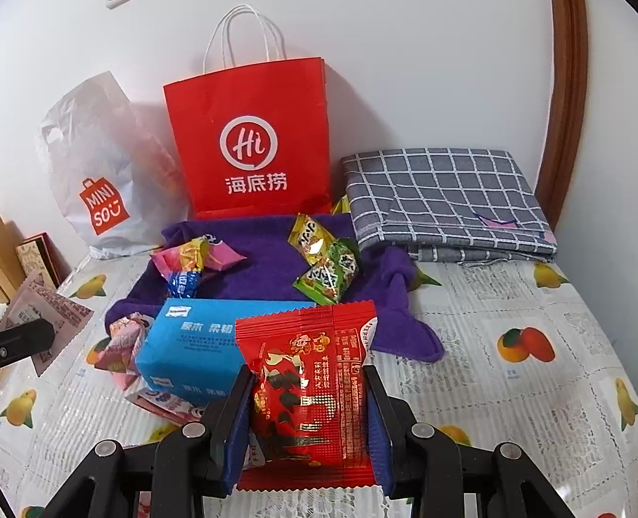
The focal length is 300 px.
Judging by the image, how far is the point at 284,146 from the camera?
1.319 ft

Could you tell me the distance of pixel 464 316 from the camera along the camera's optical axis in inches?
12.30

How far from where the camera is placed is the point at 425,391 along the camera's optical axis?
0.792 ft

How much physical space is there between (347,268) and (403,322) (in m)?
0.095

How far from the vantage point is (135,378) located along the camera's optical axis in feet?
0.848

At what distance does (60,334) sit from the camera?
0.120m

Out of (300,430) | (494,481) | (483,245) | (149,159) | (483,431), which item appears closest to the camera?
(494,481)

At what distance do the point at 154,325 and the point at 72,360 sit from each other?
0.177m

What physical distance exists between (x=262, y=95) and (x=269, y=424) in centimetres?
39.3

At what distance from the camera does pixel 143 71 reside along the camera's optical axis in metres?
0.399

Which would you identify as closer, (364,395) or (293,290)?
(364,395)

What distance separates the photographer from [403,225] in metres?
0.383

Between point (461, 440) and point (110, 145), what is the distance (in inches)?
21.88

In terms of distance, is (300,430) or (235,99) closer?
(300,430)

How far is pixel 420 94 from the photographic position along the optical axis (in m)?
0.449

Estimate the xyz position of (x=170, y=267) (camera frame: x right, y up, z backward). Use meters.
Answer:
(-0.197, -0.008, -0.368)

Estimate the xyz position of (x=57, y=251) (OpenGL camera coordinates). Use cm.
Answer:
(-75.0, 5.2, -62.9)

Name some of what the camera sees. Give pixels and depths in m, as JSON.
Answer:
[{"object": "fruit-print bed cover", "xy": [523, 404], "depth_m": 0.212}, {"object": "blue box", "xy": [190, 355], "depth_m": 0.218}, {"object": "folded grey checked cloth", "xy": [444, 203], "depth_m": 0.428}, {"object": "white plastic bag", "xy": [102, 184], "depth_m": 0.382}, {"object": "red paper bag", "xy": [254, 145], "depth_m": 0.400}, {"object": "purple towel", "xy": [254, 267], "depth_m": 0.402}]
